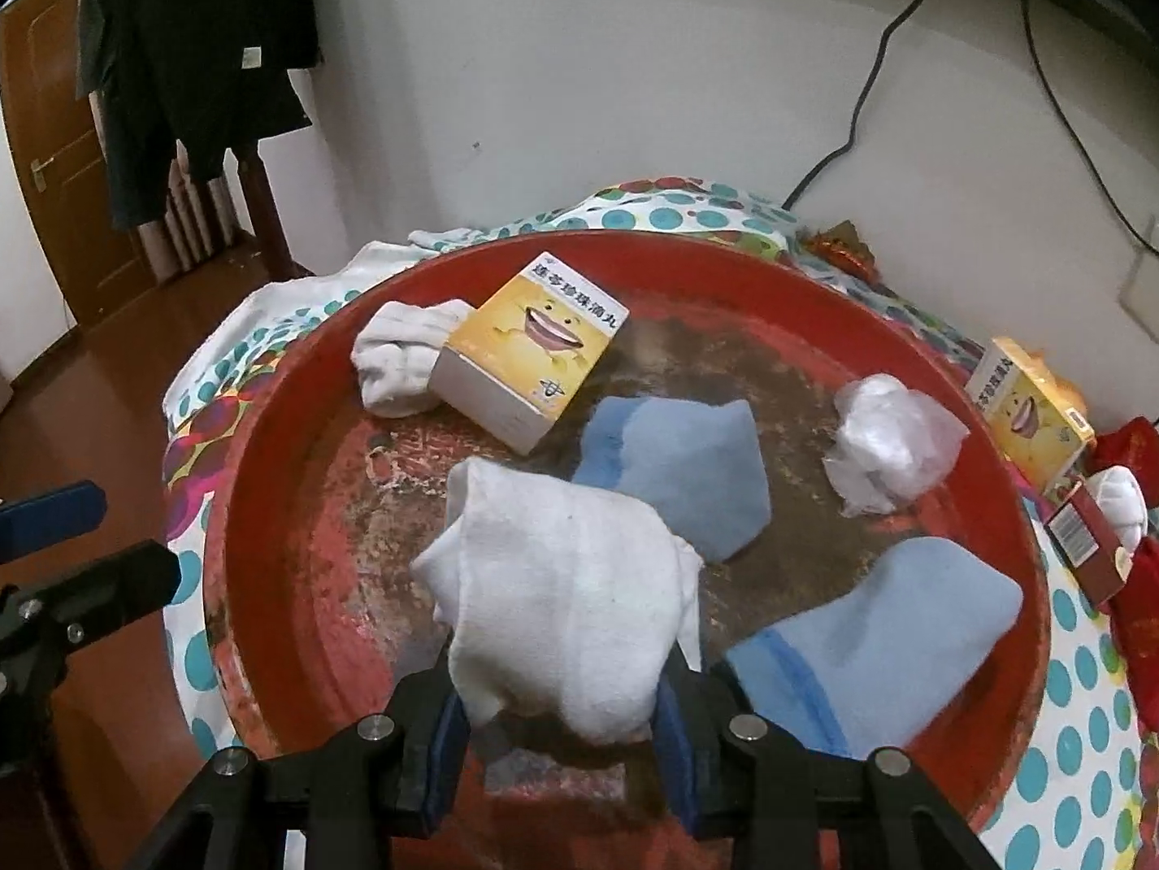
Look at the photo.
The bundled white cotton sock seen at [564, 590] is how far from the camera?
9.7 cm.
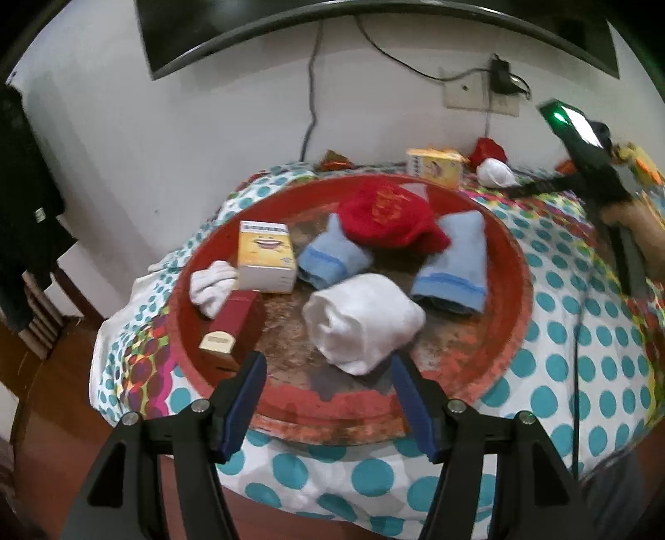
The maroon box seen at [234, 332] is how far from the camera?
17.2 cm.
